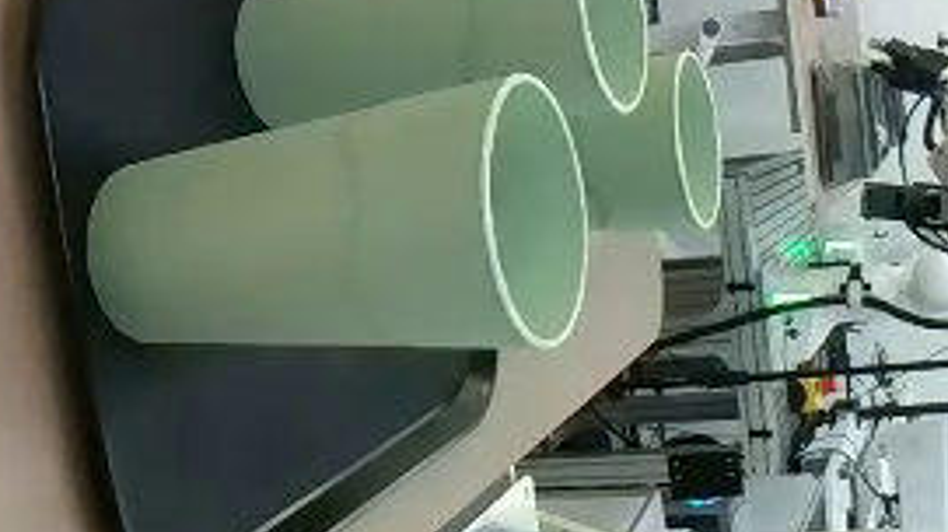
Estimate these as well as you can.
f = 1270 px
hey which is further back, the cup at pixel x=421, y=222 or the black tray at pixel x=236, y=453 black tray
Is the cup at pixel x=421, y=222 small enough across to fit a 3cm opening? no
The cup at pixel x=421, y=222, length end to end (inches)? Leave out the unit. 6.5
